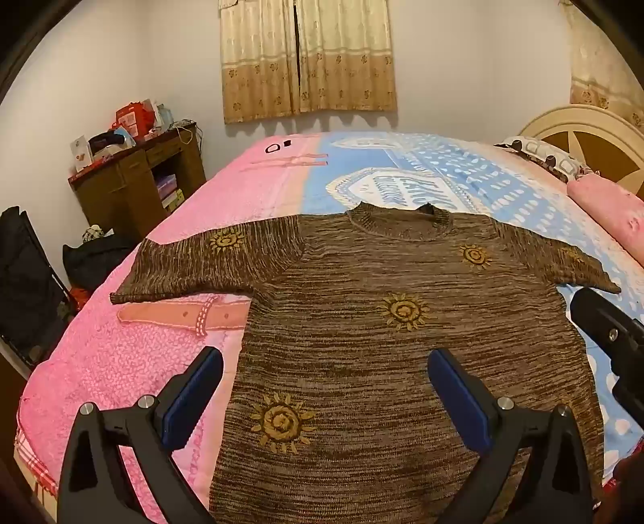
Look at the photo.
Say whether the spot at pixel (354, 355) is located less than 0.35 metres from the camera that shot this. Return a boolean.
true
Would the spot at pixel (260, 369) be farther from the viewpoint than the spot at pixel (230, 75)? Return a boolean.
false
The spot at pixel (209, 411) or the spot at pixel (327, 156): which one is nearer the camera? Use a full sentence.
Between the spot at pixel (209, 411) and the spot at pixel (327, 156), the one that comes first in depth is the spot at pixel (209, 411).
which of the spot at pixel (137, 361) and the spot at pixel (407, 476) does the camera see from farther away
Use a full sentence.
Of the pair the spot at pixel (137, 361) and the spot at pixel (407, 476), the one farther out is the spot at pixel (137, 361).
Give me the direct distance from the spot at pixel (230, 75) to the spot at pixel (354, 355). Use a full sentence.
A string stretched from the spot at pixel (230, 75) to the spot at pixel (354, 355) would measure 2.303 metres.
